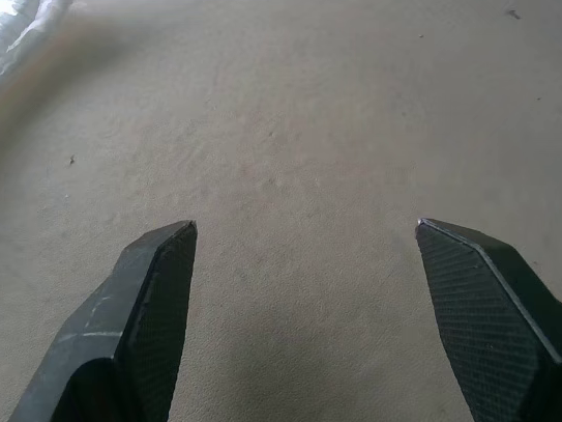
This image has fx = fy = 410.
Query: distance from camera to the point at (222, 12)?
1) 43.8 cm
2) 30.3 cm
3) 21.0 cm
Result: 3
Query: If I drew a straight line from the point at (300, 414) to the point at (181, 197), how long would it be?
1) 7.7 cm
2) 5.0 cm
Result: 1
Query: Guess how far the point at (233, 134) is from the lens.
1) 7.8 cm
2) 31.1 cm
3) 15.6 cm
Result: 3
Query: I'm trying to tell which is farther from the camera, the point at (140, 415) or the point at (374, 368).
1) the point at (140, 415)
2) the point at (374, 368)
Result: 2
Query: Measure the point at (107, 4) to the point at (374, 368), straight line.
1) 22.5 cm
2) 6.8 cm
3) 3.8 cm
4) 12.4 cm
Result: 1
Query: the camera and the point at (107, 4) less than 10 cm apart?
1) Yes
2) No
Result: 2
